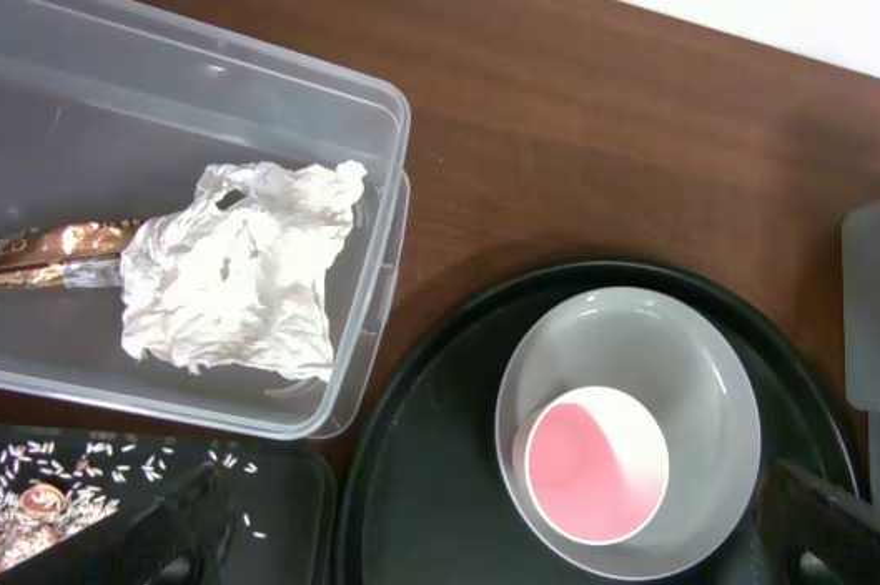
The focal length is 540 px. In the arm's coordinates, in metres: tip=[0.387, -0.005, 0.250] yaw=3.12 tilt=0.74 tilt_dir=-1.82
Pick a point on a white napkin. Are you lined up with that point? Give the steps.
White napkin: pixel (238, 265)
Spot straight below the gripper: (413, 455)
Error right in the picture: about -0.102 m
Error up in the picture: about 0.100 m
Picture right, in the arm's axes = (cos(yaw), sin(yaw)) = (cos(3.12), sin(3.12)) = (-1.000, 0.022)
Picture up, in the arm's axes = (-sin(yaw), cos(yaw)) = (-0.022, -1.000)
Move = error right * picture right + error up * picture up = -0.102 * (-1.000, 0.022) + 0.100 * (-0.022, -1.000) = (0.100, -0.102) m
Goal = tip + move = (0.387, -0.005) + (0.100, -0.102) = (0.487, -0.107) m
Length of the move = sqrt(0.100^2 + (-0.102)^2) = 0.143 m
Lined up (within 0.02 m)? 0.143 >= 0.02, so no
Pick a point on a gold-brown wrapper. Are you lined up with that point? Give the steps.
Gold-brown wrapper: pixel (40, 258)
Spot straight below the gripper: (413, 455)
Error right in the picture: about -0.210 m
Error up in the picture: about 0.102 m
Picture right, in the arm's axes = (cos(yaw), sin(yaw)) = (cos(3.12), sin(3.12)) = (-1.000, 0.022)
Picture up, in the arm's axes = (-sin(yaw), cos(yaw)) = (-0.022, -1.000)
Move = error right * picture right + error up * picture up = -0.210 * (-1.000, 0.022) + 0.102 * (-0.022, -1.000) = (0.208, -0.107) m
Goal = tip + move = (0.387, -0.005) + (0.208, -0.107) = (0.595, -0.112) m
Length of the move = sqrt(0.208^2 + (-0.107)^2) = 0.234 m
Lined up (within 0.02 m)? 0.234 >= 0.02, so no
